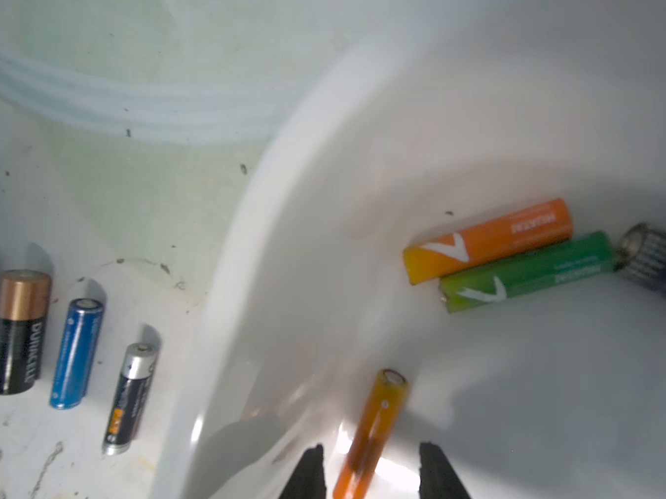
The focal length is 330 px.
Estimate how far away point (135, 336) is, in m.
0.14
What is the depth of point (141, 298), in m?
0.13
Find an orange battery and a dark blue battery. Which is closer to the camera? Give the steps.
Orange battery: at (535, 228), depth ≈ 9.0 cm
Dark blue battery: at (84, 316), depth ≈ 13.1 cm
Depths: 9.0 < 13.1
Answer: orange battery
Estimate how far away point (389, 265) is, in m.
0.11
